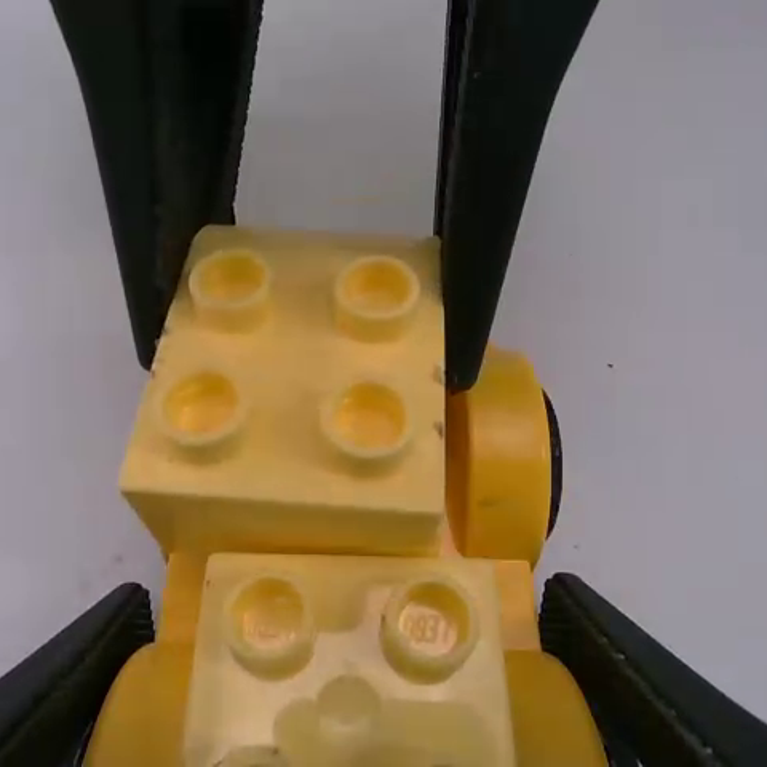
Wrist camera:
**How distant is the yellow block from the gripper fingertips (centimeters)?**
3 centimetres in a straight line.

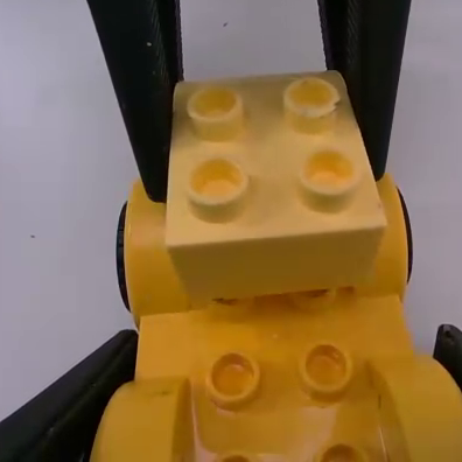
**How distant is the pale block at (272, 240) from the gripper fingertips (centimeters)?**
4 centimetres in a straight line.

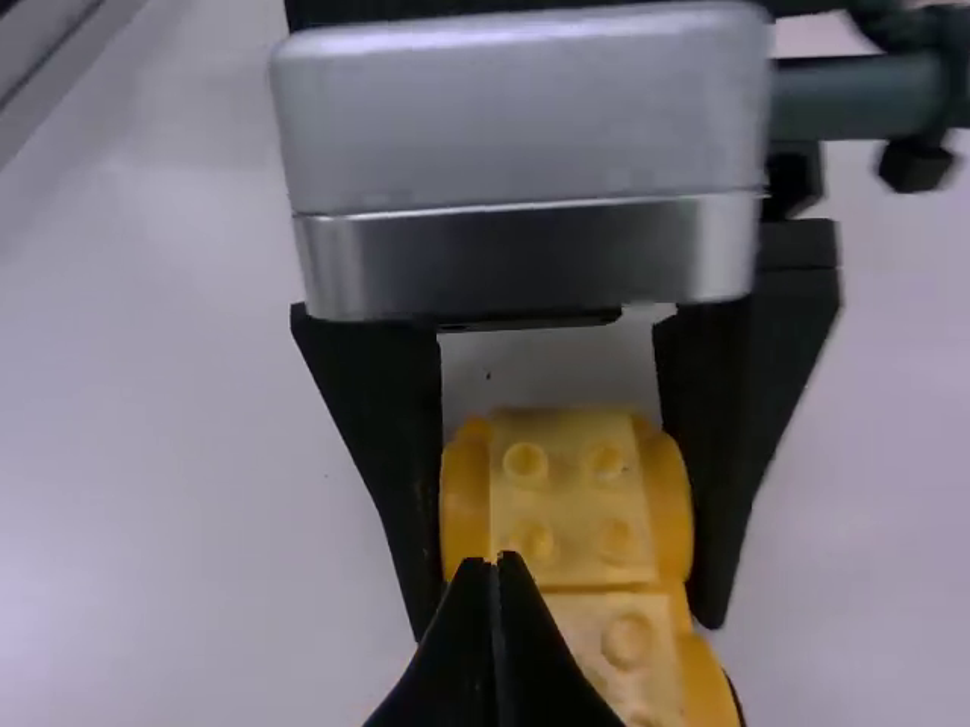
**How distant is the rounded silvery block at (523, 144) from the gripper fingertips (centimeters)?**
7 centimetres in a straight line.

